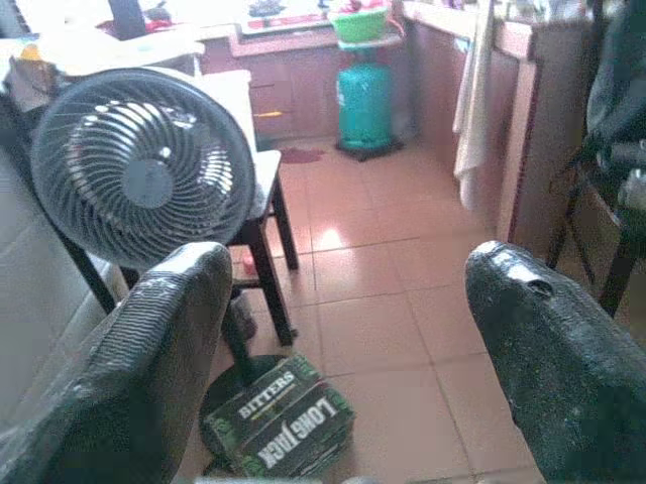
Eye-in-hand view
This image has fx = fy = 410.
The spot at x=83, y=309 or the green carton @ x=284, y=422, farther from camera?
The spot at x=83, y=309.
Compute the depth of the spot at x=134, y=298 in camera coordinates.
6.8 cm.
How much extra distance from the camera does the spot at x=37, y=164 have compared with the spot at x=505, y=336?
38.1 cm.
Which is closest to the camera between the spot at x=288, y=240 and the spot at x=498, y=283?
The spot at x=498, y=283.
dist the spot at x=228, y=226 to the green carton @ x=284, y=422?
44.9 cm.
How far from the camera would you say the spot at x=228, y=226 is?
51.4 cm.
